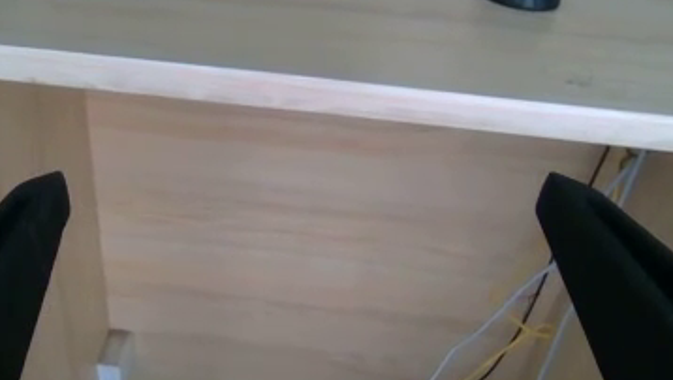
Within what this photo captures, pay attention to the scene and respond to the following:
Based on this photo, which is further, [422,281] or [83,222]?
[422,281]

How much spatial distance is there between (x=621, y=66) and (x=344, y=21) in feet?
0.49

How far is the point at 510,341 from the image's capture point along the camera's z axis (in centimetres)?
101.7

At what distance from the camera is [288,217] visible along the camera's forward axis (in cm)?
88.8

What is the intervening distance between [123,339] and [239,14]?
2.684 feet

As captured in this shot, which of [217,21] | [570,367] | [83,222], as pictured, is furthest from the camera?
[570,367]

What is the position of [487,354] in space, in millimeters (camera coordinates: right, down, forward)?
(243, 275, 1035)

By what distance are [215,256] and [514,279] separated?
45.4 centimetres

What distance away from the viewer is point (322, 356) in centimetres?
104.9

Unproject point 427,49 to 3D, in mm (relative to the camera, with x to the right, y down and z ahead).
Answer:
(45, -72, 328)

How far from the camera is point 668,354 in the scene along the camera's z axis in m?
0.09

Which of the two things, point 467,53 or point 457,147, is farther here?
point 457,147

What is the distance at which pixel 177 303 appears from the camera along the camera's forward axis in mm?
979

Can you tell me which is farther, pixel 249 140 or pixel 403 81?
pixel 249 140

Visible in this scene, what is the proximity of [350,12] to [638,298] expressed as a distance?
0.958 ft

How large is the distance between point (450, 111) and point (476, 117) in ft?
0.04

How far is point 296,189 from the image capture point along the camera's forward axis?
862 millimetres

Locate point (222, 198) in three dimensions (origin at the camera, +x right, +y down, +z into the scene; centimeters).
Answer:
(-16.7, 1.5, 86.3)

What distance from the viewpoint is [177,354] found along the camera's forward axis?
41.27 inches

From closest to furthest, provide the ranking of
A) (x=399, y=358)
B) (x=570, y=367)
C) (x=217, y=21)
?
1. (x=217, y=21)
2. (x=570, y=367)
3. (x=399, y=358)

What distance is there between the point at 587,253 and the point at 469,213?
0.79 meters

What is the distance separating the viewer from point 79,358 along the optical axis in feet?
2.84

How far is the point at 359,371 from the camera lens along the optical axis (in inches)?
42.05
